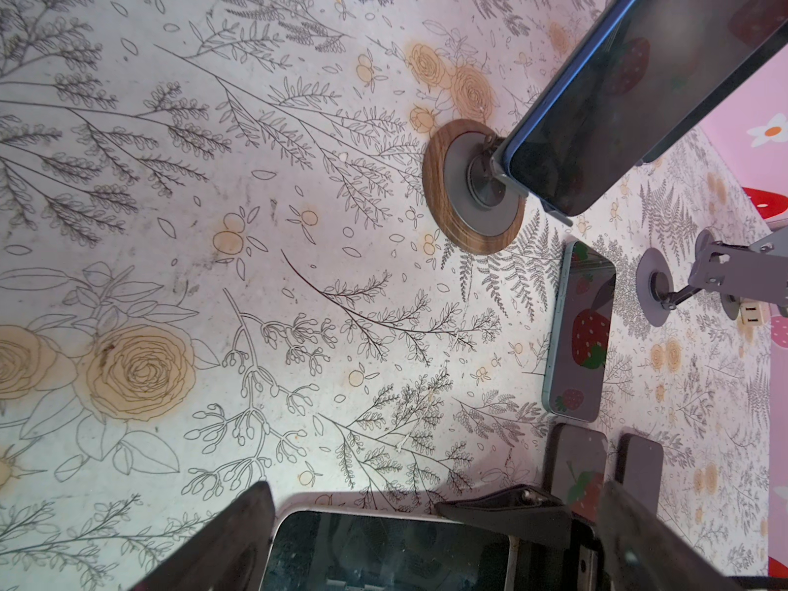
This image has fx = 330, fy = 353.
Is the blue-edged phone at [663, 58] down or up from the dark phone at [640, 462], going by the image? Up
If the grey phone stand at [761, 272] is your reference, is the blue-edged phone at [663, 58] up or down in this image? Up
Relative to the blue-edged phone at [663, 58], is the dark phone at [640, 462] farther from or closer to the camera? Farther
